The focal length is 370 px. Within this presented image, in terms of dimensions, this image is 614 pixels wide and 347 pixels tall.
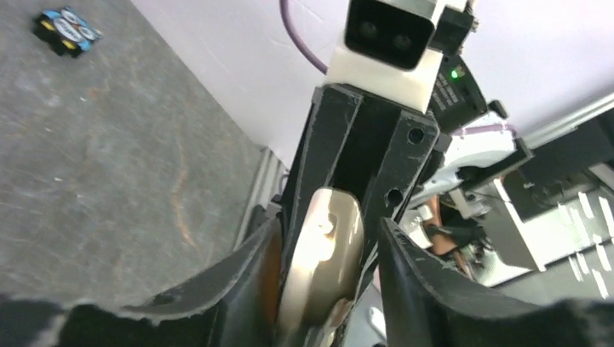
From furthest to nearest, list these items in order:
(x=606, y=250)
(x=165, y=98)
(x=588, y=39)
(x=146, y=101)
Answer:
(x=606, y=250) > (x=588, y=39) > (x=165, y=98) > (x=146, y=101)

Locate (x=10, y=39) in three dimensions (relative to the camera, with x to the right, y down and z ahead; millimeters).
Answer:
(-309, -140, 408)

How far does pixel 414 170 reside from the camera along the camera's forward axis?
180 millimetres

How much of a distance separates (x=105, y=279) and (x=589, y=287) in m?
4.805

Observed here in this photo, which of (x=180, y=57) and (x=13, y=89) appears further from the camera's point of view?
(x=180, y=57)

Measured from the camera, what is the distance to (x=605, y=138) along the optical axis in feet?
2.763

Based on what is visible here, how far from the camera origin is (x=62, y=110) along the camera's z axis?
417 mm

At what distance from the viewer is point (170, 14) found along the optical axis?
688mm

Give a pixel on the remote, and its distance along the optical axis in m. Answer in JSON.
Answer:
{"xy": [326, 247], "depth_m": 0.115}

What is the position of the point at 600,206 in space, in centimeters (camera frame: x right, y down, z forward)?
(328.5, 36.6, 384.1)

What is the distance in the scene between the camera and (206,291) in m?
0.078

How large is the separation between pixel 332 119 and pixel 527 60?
0.697 m

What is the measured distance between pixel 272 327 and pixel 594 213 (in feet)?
16.300

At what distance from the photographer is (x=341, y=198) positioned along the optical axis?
4.81 inches

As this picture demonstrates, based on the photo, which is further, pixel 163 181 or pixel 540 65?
pixel 540 65

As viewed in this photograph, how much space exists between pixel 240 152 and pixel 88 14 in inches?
12.22

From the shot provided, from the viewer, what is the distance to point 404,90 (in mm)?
197

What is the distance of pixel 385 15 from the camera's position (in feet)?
0.557
